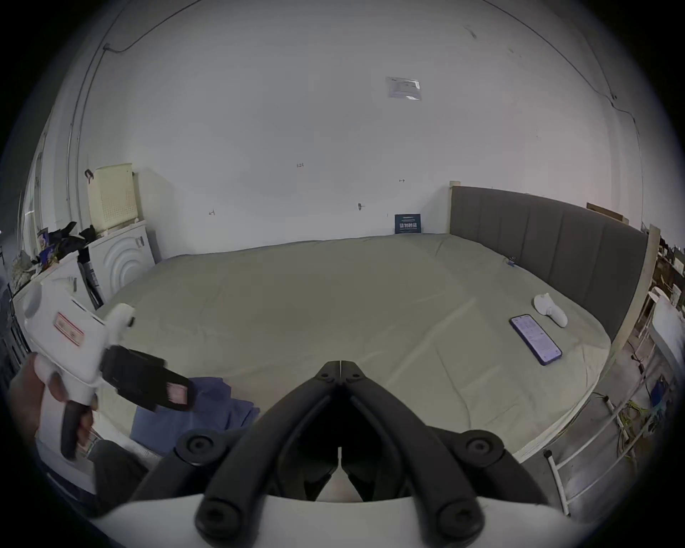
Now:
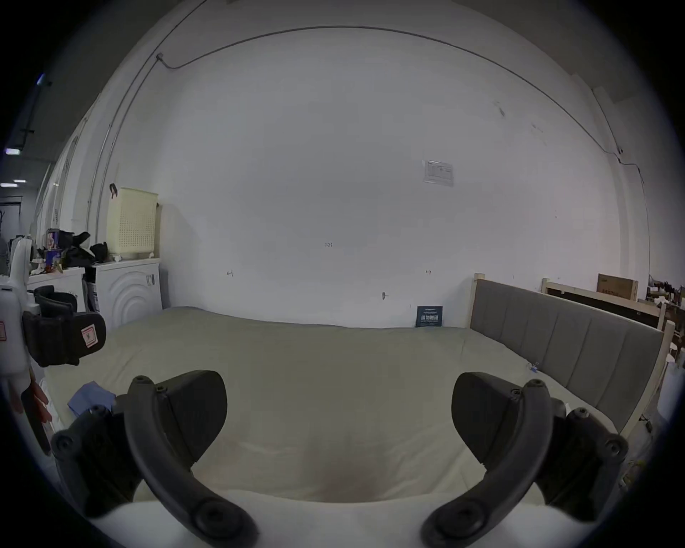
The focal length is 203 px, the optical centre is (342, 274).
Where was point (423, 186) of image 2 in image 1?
[388, 101]
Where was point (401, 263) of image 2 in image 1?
[373, 174]
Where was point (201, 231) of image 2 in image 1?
[178, 182]
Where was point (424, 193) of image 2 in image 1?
[389, 107]
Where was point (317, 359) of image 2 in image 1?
[297, 264]
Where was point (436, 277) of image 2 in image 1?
[410, 185]
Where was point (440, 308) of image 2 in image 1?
[418, 216]
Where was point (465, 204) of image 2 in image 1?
[434, 116]
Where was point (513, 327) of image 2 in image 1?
[488, 226]
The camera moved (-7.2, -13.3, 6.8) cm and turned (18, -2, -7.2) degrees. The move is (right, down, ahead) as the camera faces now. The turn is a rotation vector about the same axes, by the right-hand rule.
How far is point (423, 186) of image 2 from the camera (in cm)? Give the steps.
Match in image 1: (388, 101)
Lens distortion: too large to triangulate
Estimated depth ≈ 110.0 cm
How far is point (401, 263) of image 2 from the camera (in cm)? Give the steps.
Match in image 1: (373, 174)
Lens distortion: too large to triangulate
Estimated depth ≈ 115.0 cm
